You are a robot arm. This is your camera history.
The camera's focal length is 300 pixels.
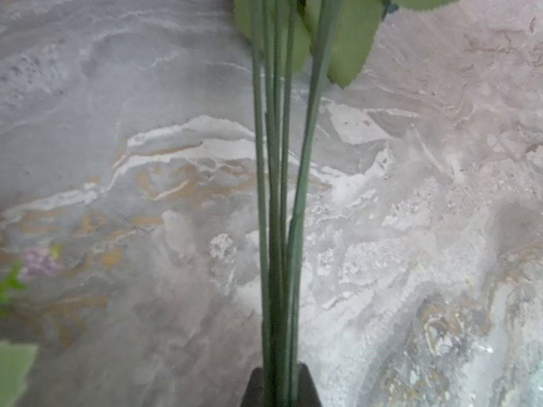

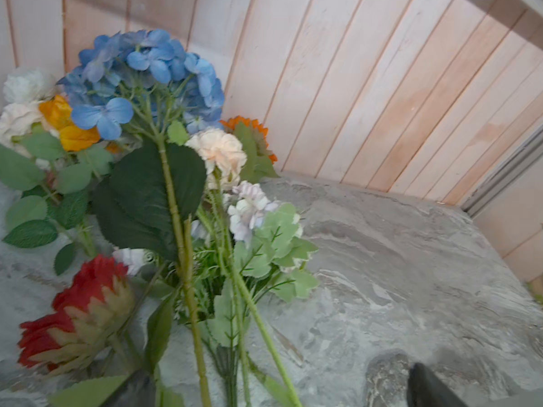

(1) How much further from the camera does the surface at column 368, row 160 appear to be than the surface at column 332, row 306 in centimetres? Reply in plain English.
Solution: The surface at column 368, row 160 is farther by 23.6 cm.
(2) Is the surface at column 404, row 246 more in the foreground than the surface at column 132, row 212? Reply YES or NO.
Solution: NO
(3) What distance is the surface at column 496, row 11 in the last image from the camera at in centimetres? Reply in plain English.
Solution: Somewhere near 47.7 cm.
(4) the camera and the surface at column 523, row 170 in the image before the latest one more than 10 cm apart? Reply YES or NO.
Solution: YES
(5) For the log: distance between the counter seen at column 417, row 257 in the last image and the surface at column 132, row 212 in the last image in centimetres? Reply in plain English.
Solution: ~47.4 cm
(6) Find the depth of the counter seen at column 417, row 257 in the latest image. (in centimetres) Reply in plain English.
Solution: 54.1 cm, roughly.
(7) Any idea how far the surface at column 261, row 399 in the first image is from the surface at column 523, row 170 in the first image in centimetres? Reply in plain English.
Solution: That's roughly 22.0 cm.
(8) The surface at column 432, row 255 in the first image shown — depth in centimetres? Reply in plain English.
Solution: The surface at column 432, row 255 in the first image shown sits about 14.9 cm away.
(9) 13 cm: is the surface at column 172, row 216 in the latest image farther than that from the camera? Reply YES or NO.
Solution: YES
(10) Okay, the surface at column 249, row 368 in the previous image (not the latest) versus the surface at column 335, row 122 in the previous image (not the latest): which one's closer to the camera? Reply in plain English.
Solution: Should be the surface at column 249, row 368 in the previous image (not the latest).
